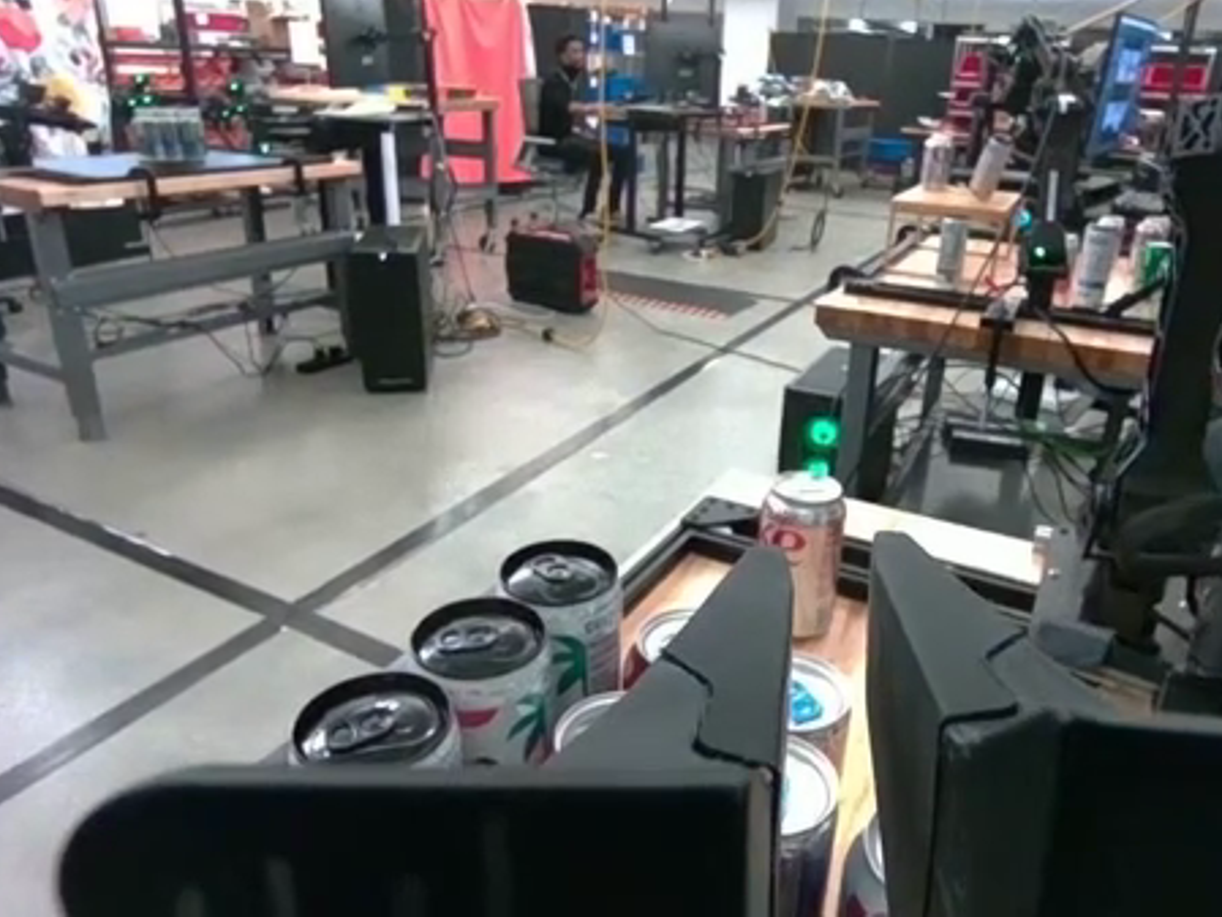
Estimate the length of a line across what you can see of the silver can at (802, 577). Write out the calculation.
Real span ≈ 12.9 cm
Edge pixels: (802, 474), (802, 638)
Span in the image = 638 − 474 = 164 px
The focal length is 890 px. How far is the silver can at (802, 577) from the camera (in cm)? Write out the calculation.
Depth = focal length × real span / span in the image = 890 × 12.9 / 164 = 70.0 cm
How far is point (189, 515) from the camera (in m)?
2.625
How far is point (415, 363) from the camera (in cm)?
363.5
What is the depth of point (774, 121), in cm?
564.6
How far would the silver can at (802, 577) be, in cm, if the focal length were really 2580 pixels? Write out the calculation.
Depth = focal length × real span / span in the image = 2580 × 12.9 / 164 = 202.9 cm
